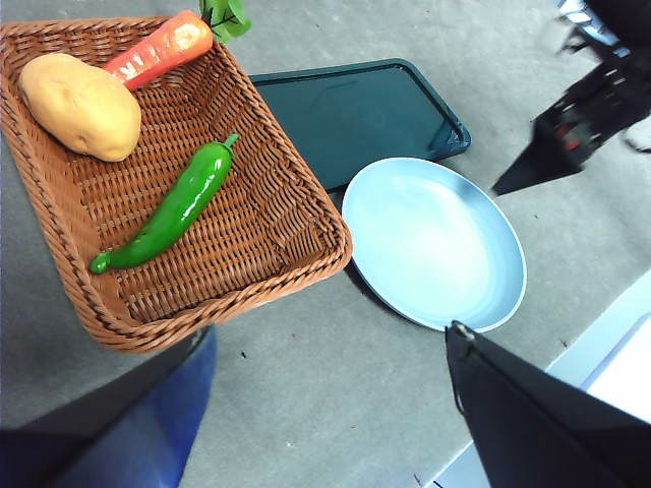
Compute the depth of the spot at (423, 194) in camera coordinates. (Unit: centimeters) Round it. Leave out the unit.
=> 50
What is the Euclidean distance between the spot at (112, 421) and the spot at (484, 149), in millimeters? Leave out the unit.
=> 575
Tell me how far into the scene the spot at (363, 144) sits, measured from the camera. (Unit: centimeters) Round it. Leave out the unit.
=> 51
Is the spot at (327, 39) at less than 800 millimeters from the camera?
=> yep
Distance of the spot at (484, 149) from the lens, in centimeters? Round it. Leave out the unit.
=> 59
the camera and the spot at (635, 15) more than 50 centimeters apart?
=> nope
